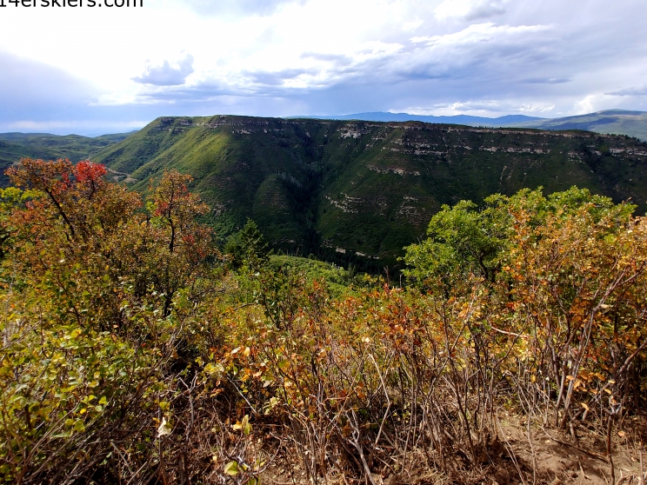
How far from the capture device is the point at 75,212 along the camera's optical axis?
1535cm

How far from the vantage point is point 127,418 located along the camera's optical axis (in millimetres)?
4215

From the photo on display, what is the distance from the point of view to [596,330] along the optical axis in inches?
209

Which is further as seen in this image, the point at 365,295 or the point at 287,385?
the point at 365,295

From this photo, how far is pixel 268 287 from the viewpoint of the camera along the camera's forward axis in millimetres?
9680

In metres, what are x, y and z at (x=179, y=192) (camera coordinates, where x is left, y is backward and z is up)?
(8.02, -17.56, 2.75)

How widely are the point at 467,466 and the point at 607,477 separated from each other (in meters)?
1.91

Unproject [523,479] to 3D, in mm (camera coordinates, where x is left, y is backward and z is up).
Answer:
(-2771, -4330, -3287)

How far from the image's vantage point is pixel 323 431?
3.77m

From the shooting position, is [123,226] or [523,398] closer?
[523,398]

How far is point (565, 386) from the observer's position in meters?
6.00

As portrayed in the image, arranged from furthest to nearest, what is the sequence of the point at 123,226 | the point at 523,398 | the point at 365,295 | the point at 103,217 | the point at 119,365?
1. the point at 103,217
2. the point at 123,226
3. the point at 365,295
4. the point at 523,398
5. the point at 119,365

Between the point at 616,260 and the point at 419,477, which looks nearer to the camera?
the point at 419,477

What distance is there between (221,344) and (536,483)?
6.41 m

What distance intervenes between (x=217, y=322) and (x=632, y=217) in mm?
9603

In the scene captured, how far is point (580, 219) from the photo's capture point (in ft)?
21.2

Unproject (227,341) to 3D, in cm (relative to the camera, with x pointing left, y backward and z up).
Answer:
(211, -688, -218)

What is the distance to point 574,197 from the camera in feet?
55.4

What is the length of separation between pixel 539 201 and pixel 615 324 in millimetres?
13395

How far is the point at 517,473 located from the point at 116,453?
5756mm

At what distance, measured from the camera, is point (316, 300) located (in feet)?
30.0

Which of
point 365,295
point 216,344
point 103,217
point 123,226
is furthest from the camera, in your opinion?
point 103,217

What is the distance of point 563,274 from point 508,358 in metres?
1.84
